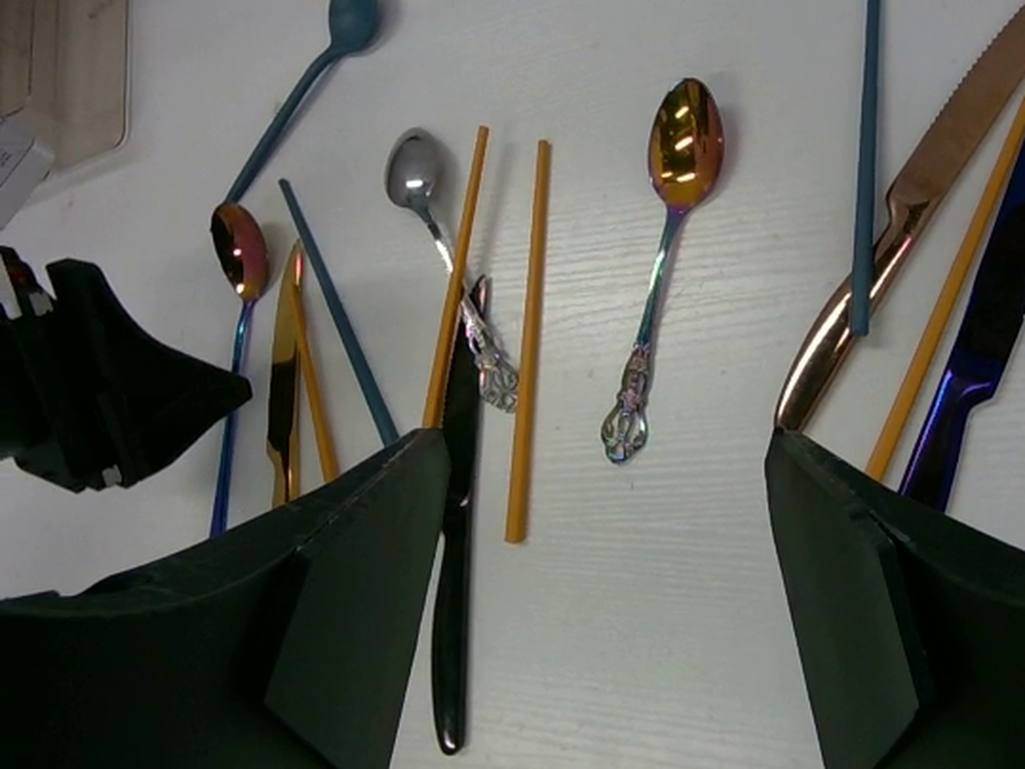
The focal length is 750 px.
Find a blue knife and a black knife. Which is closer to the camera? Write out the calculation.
Blue knife: pixel (1008, 269), depth ≈ 26.9 cm
Black knife: pixel (463, 402), depth ≈ 35.3 cm
Comparison: 26.9 < 35.3
Closer to the camera: blue knife
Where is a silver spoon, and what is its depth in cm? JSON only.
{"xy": [411, 174], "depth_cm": 37.3}
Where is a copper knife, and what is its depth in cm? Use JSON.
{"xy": [974, 107], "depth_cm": 28.2}
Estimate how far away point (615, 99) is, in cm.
34.7
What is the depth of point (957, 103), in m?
0.285
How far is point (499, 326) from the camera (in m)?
0.355
